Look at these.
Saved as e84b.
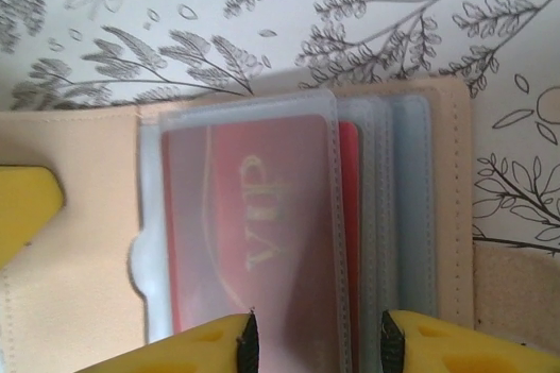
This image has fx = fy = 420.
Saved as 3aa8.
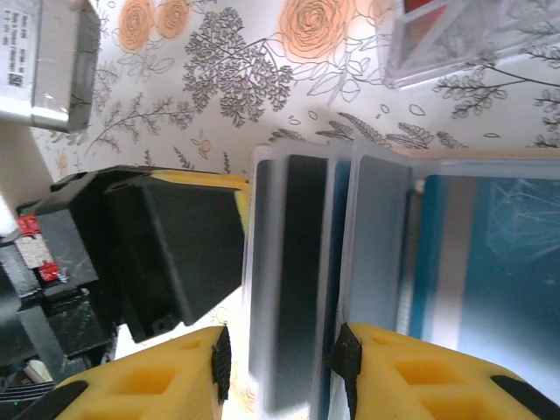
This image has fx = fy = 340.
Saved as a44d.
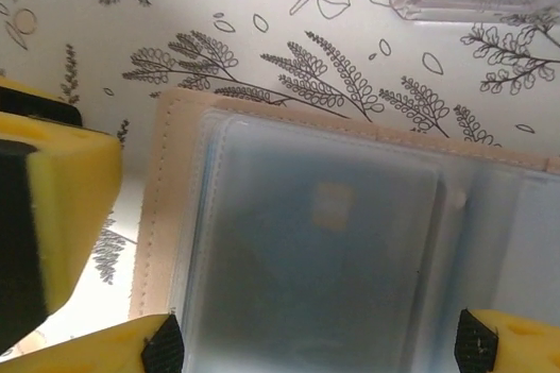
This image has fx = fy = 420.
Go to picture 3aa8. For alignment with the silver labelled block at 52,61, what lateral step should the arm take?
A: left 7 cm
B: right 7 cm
A
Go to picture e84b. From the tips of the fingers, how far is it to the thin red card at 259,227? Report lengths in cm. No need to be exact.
3 cm
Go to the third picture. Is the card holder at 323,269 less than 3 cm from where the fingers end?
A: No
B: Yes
B
